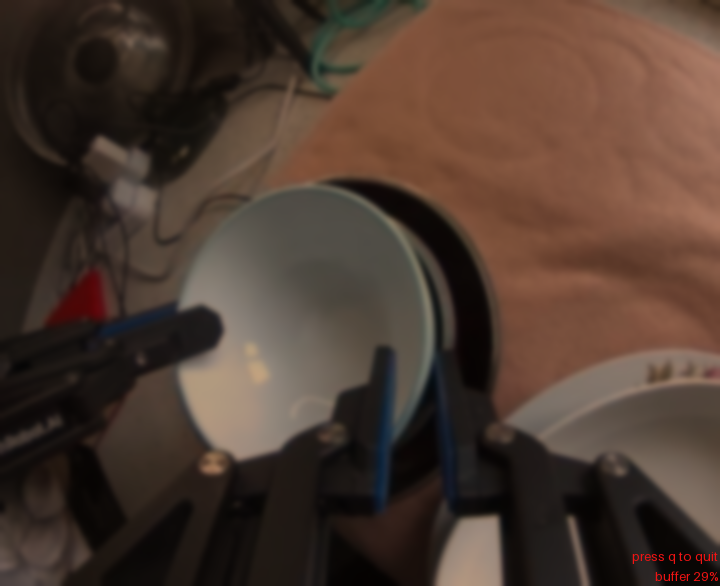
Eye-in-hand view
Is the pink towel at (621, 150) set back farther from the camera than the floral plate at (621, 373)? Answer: yep
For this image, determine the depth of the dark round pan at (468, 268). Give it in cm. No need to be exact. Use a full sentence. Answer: The dark round pan at (468, 268) sits 13 cm from the camera.
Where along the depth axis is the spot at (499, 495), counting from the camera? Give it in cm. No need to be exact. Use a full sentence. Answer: The estimated depth of the spot at (499, 495) from the camera is 6 cm.
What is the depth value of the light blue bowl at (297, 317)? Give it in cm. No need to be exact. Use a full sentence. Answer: From the viewpoint of this photo, the light blue bowl at (297, 317) is 17 cm away.
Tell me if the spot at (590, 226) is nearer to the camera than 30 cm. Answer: yep
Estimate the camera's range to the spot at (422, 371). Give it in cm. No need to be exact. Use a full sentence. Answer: From the viewpoint of this photo, the spot at (422, 371) is 11 cm away.
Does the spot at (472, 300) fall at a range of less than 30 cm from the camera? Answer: yep
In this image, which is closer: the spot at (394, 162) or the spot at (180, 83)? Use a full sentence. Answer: Comparing the spot at (394, 162) with the spot at (180, 83), the nearer to the camera is the spot at (394, 162).
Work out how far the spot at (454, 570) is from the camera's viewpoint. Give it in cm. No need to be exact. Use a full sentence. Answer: From the viewpoint of this photo, the spot at (454, 570) is 12 cm away.
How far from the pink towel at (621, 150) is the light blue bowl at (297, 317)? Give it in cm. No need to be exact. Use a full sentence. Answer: The vector from the light blue bowl at (297, 317) to the pink towel at (621, 150) has a length of 20 cm.
